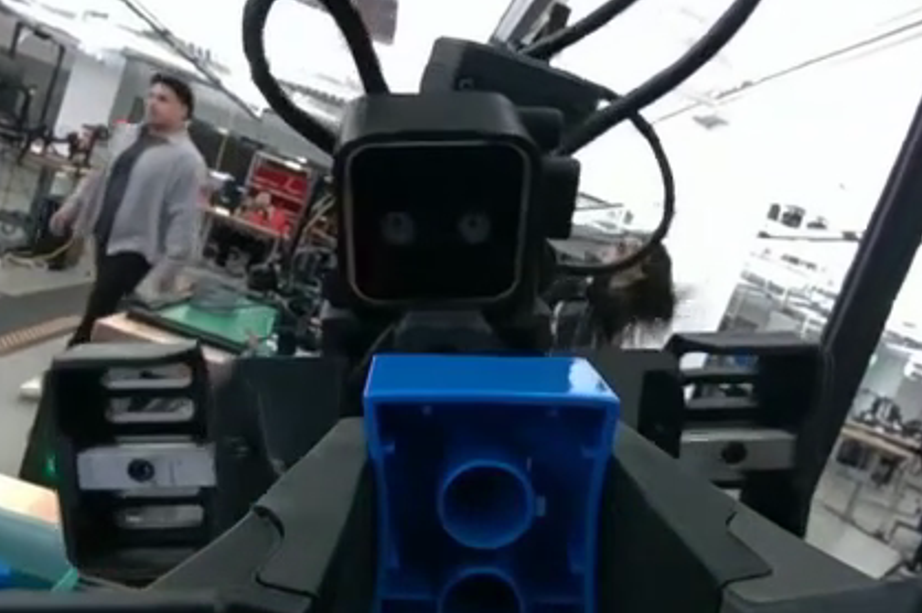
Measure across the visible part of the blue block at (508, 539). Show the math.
Actual size ≈ 2.7 cm
Endpoints: (380, 539), (596, 539)
Size in pixels = 596 - 380 = 216 px
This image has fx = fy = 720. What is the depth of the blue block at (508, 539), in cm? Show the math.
Distance = focal length · actual size / size in pixels = 720 · 2.7 / 216 = 9.0 cm
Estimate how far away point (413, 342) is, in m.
0.177
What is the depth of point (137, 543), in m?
0.180
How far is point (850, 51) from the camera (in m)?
3.867
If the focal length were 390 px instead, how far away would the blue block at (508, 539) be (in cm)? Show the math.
Distance = focal length · actual size / size in pixels = 390 · 2.7 / 216 = 4.9 cm
